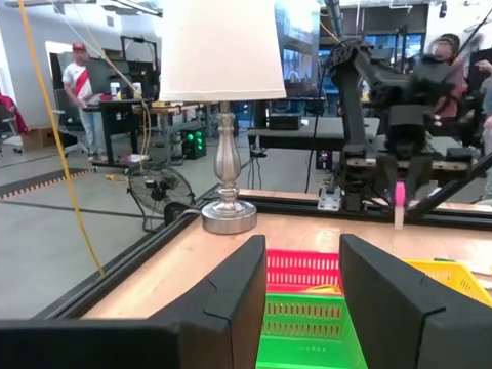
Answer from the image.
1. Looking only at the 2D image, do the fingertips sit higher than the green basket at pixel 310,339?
yes
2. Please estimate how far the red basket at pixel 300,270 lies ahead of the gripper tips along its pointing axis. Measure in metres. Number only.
0.361
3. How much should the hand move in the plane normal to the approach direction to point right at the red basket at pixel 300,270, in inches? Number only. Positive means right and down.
(+1.6, +9.9)
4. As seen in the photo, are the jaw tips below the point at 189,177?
yes
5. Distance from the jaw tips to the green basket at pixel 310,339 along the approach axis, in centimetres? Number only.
22.6
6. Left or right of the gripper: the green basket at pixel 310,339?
right
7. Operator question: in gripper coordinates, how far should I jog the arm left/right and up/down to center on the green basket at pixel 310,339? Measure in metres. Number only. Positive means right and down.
(+0.041, +0.262)
